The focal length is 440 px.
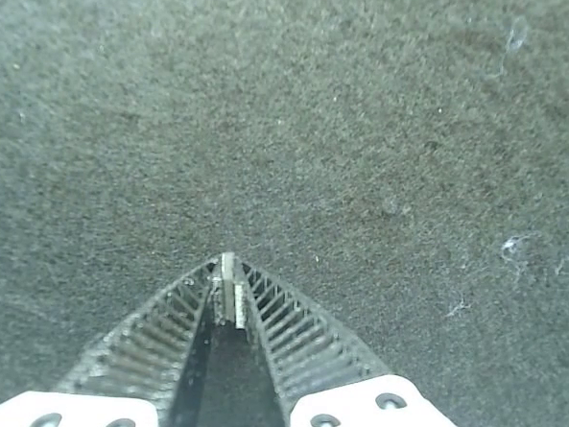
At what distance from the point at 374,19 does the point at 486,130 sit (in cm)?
5.5

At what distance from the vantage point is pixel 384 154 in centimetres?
15.4

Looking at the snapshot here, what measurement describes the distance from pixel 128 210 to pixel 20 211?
3.6cm

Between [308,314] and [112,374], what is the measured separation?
0.147 feet

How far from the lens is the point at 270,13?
150mm

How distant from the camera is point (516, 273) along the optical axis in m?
0.158

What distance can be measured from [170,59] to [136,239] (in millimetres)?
63

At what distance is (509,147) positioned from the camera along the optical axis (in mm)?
158

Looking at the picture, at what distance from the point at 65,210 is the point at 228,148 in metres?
0.059

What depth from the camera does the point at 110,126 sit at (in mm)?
148

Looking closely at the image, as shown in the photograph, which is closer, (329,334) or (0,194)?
(329,334)

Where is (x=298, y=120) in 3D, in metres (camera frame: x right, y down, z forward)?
(0.005, -0.033, 0.152)

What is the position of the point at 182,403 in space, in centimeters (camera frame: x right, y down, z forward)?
(-2.1, 3.9, 8.9)

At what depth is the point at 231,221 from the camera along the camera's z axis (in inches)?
5.92

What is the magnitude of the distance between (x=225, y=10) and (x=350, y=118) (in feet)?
0.187

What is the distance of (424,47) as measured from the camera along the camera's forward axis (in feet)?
0.505

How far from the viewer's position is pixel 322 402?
3.05 inches

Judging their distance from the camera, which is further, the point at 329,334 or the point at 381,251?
the point at 381,251

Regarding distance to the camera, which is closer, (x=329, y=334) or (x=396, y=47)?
(x=329, y=334)

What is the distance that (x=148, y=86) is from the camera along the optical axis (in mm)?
148

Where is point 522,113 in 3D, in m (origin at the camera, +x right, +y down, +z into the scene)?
(0.084, -0.035, 0.158)
